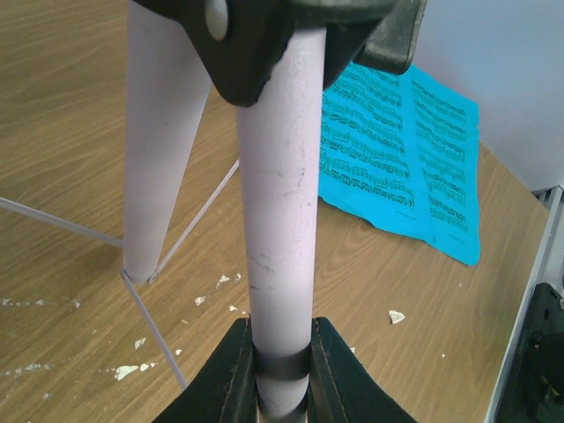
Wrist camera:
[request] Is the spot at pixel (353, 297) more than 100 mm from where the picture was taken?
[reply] yes
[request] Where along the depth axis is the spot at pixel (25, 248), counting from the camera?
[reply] 230 mm
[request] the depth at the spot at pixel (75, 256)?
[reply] 239 mm
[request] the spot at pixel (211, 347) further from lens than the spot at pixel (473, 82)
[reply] no
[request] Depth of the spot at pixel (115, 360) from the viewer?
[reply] 224 mm
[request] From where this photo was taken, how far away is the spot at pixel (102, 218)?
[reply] 257 mm
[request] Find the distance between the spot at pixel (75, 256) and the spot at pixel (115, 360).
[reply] 77 mm
